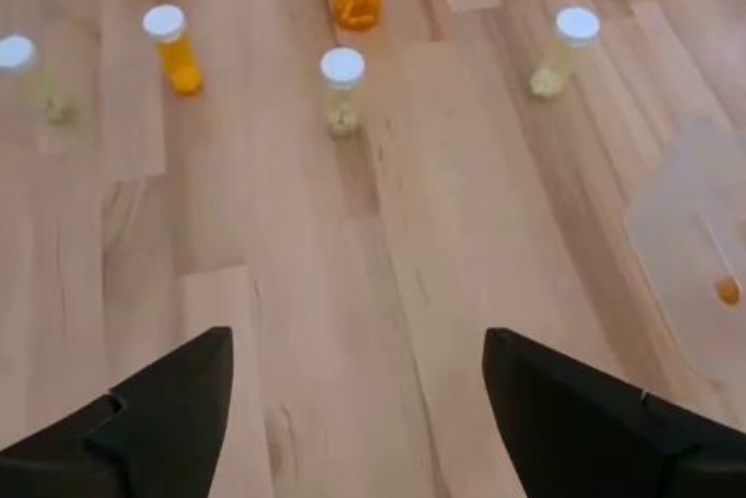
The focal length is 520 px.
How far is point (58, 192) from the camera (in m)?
0.36
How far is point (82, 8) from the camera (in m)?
0.43
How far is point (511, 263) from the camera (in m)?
0.33
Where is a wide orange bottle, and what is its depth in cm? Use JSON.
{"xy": [360, 18], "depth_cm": 40.4}
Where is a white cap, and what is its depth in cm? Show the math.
Location: (342, 63)
Endpoints: (321, 67), (364, 67)
Size in pixels = 364 - 321 = 43 px
True size ≈ 2.6 cm
Depth = focal length · true size / size in pixels = 520 · 2.6 / 43 = 31.4 cm
